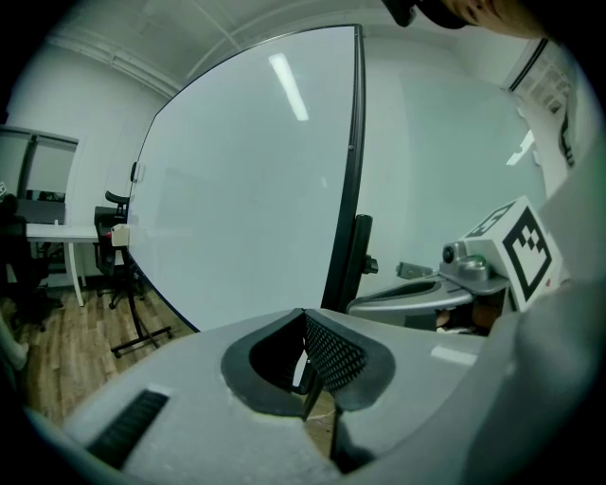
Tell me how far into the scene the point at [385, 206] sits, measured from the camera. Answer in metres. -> 0.633 m.
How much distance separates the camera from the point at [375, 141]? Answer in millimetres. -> 634 mm.
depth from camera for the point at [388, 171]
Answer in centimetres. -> 61.9 cm.
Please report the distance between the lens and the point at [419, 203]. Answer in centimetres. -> 56.9 cm.
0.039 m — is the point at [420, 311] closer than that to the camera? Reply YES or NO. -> NO.
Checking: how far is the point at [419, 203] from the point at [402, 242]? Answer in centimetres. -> 21.5 cm.
